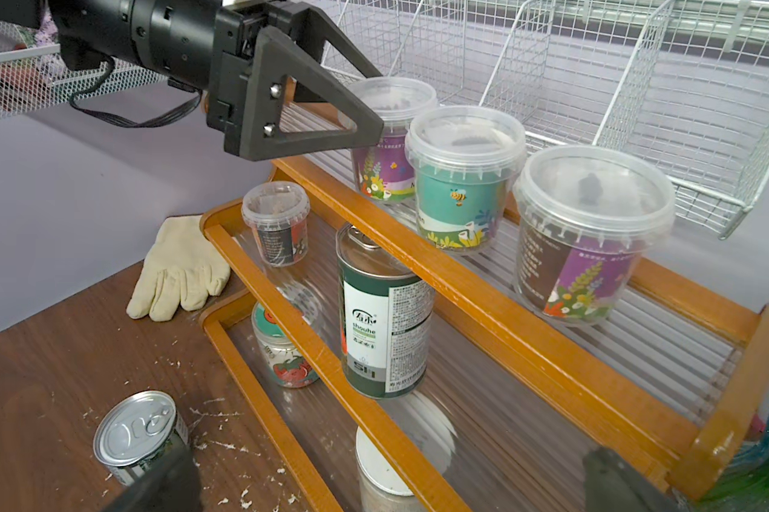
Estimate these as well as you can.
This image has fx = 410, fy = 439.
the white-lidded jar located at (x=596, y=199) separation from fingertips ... 14.3 centimeters
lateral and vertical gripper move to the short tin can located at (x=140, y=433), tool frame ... left: 25.2 centimeters, down: 25.4 centimeters
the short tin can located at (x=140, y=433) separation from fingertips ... 42.1 centimeters
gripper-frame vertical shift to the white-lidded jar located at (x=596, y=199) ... up: 2.4 centimeters
